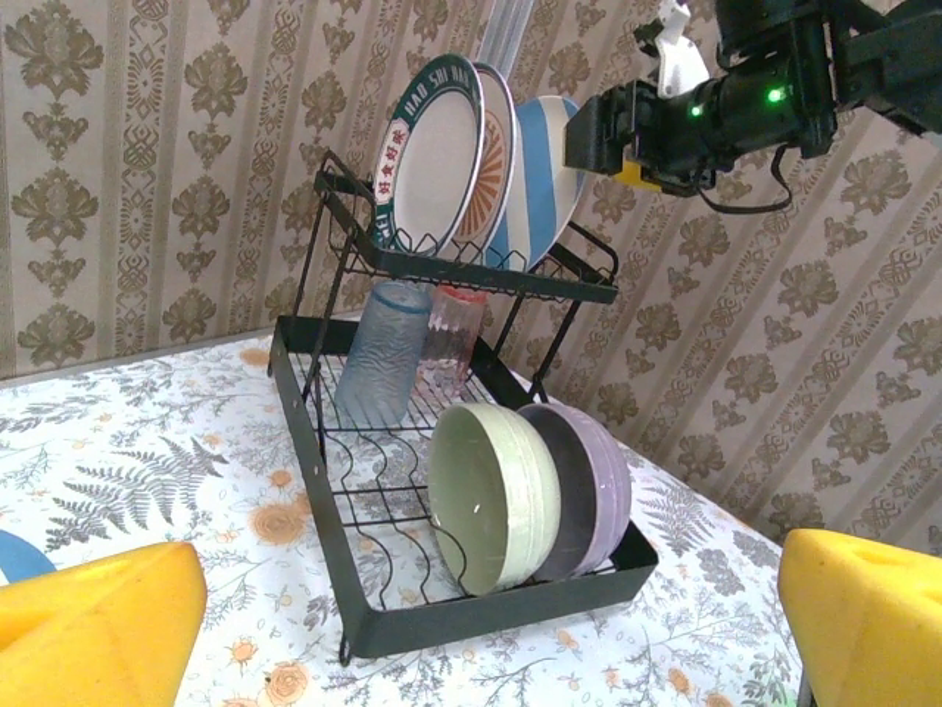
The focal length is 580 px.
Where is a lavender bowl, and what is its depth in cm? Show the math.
Pixel: (586, 452)
Endpoints: (570, 406), (587, 572)
Span in the image = sqrt((587 - 570)^2 + (572 - 406)^2) = 167 px
Real span: about 13.5 cm
Distance from the camera = focal length * real span / span in the image = 580 * 13.5 / 167 = 46.9 cm
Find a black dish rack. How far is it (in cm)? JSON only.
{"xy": [380, 573], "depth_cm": 48.7}
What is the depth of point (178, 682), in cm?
8.9
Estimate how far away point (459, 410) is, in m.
0.48
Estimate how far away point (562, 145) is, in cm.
49.5
